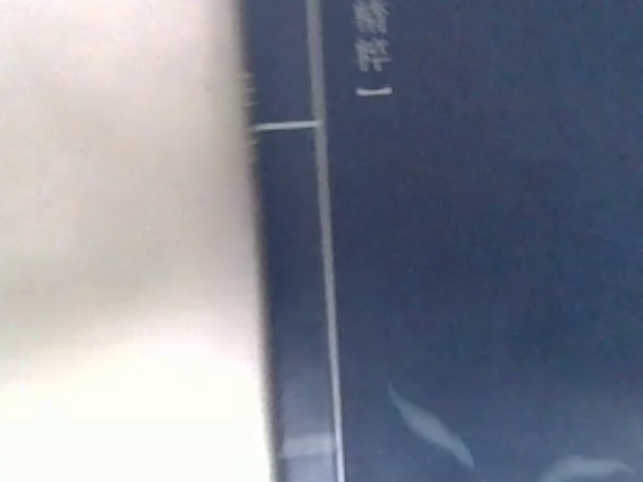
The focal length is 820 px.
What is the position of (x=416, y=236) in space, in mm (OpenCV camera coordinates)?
(15, -1, 127)

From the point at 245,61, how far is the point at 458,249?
43 mm

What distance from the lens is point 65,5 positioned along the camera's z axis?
0.119 meters

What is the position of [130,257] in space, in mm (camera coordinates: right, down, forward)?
(-29, 3, 126)

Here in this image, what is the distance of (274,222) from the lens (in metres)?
0.126

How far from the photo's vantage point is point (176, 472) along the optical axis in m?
0.132

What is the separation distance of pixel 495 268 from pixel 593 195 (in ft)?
0.061

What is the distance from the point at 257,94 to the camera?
123 mm

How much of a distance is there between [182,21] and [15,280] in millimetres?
46

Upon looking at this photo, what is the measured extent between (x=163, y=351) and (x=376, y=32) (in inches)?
2.32

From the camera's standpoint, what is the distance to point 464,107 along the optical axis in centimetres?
12.4

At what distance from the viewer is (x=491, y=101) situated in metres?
0.123

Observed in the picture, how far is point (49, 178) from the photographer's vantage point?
0.400 feet

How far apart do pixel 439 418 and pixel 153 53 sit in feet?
0.236

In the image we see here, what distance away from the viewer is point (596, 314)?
0.127 m

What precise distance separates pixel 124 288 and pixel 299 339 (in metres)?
0.028

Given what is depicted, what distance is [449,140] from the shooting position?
0.409ft

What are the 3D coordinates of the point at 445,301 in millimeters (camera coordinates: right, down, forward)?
(19, 9, 129)
